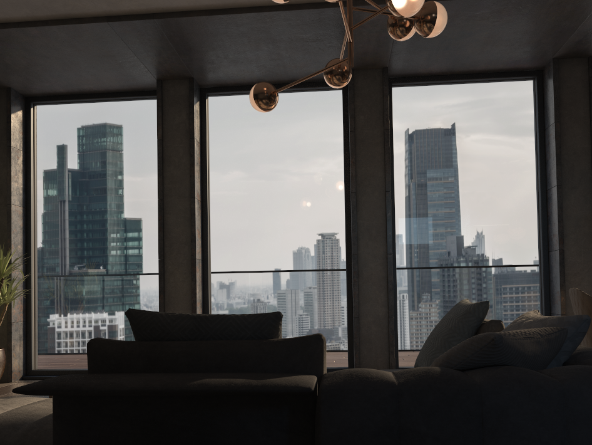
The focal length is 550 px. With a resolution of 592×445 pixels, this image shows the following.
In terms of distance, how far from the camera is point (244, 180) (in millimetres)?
5800

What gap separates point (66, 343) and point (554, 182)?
5.15 meters

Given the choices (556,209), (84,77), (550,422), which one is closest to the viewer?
(550,422)

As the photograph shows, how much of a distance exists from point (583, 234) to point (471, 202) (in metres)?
1.06

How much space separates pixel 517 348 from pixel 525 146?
14.6 ft

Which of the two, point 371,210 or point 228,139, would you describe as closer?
point 371,210

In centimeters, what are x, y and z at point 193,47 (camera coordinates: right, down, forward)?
(-90, -152, 503)

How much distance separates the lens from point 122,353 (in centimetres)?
173

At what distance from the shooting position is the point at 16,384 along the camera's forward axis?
17.4ft

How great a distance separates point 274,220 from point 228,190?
575 mm

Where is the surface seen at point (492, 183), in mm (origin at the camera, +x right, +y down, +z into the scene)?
(1960, -384, 5579)

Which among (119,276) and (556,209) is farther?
(119,276)

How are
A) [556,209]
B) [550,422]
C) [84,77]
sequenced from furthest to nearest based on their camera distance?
1. [84,77]
2. [556,209]
3. [550,422]

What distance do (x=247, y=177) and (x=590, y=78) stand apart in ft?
11.1

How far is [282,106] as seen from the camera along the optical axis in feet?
19.2

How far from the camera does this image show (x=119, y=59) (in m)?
5.22

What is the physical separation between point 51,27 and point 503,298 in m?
4.70

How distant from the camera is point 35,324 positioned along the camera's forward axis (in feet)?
19.0

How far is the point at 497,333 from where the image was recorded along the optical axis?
5.31 ft

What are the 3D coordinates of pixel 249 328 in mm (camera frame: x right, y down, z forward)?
(-150, 341, 1756)

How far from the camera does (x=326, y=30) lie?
4.76 m

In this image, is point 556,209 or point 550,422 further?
point 556,209

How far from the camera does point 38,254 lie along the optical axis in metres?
5.89
